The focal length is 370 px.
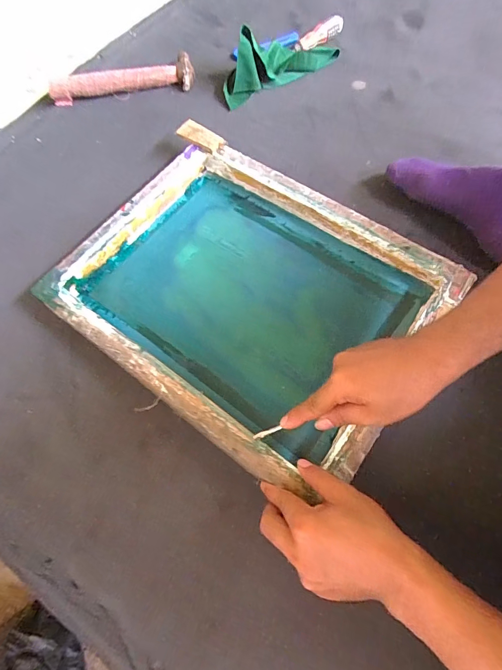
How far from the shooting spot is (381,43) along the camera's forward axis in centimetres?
69.2

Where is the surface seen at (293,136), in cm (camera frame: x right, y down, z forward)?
(7.1, -33.0, 61.6)

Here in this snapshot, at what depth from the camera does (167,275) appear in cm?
53.4

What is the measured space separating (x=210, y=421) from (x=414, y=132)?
57.2cm

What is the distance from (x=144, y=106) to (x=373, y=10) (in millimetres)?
504

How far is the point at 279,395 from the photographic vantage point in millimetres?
459

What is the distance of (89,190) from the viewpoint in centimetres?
62.0

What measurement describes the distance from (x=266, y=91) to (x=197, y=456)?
617 mm

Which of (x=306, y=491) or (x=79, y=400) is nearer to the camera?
(x=306, y=491)

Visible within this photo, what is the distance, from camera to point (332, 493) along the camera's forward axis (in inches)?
13.80

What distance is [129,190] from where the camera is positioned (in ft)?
2.008

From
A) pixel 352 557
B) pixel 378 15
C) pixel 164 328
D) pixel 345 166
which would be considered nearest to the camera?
pixel 352 557

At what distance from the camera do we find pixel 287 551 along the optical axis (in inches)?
13.00

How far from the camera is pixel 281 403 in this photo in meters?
0.454

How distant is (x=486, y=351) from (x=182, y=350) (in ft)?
1.109

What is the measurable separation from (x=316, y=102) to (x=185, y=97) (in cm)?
23.1

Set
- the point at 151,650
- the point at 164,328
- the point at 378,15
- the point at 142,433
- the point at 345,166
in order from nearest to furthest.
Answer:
the point at 151,650 → the point at 142,433 → the point at 164,328 → the point at 345,166 → the point at 378,15

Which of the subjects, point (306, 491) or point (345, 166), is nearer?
point (306, 491)

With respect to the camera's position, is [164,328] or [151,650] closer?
[151,650]

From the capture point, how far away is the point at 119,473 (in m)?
0.419

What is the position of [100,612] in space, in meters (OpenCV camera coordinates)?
(-0.148, 0.273, 0.363)

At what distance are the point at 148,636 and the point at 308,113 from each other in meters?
0.746

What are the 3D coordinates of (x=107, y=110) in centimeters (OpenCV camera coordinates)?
(-25.2, -39.5, 65.2)
